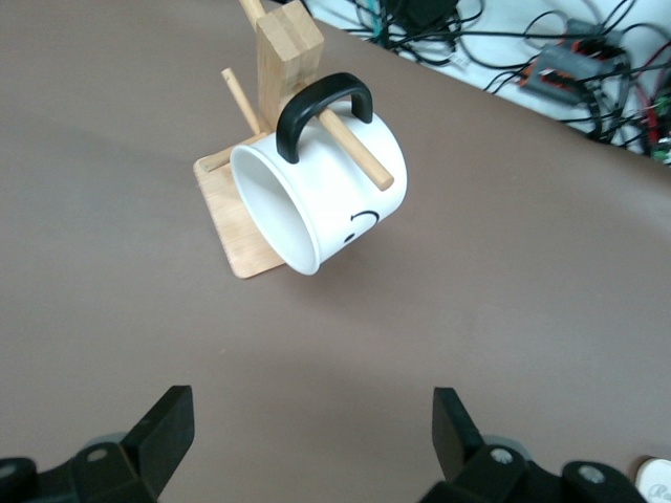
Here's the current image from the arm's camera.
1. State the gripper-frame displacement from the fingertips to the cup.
left 0.6 centimeters; up 8.7 centimeters; forward 7.7 centimeters
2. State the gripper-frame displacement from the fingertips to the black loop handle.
right 0.9 centimeters; up 14.9 centimeters; forward 7.0 centimeters
